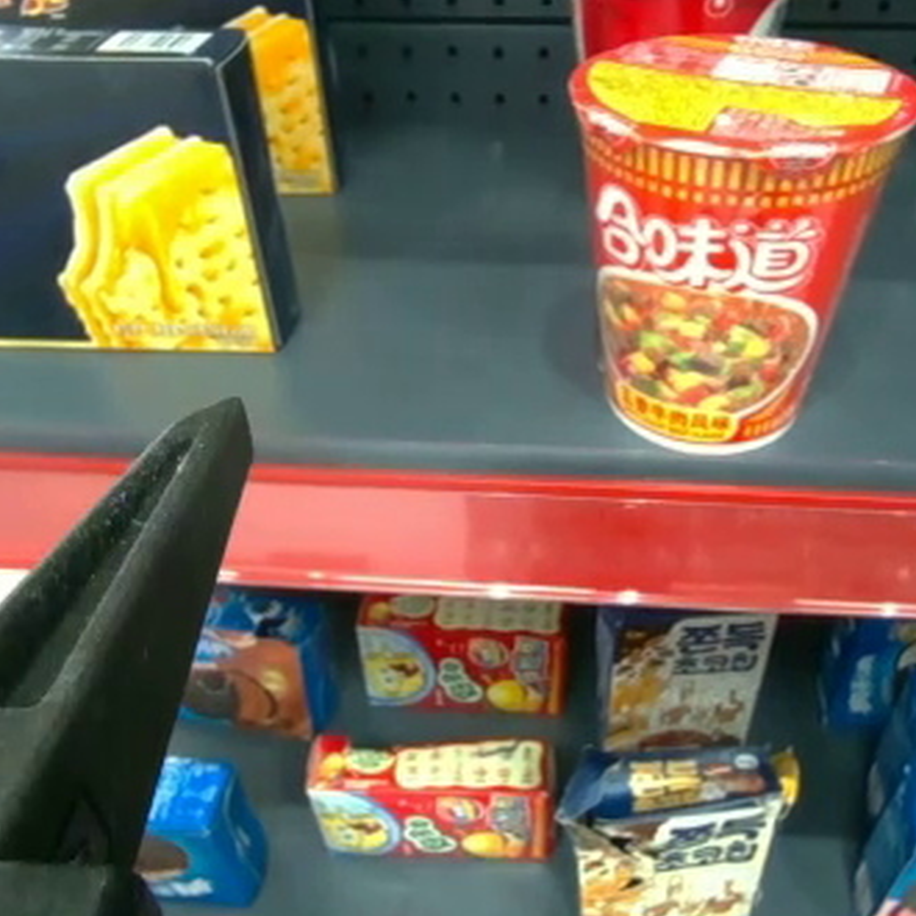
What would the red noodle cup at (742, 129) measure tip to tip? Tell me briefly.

Approximately 12.0 cm.

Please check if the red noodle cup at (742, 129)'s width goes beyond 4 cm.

Yep

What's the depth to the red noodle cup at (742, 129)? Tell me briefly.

22.6 cm or so.

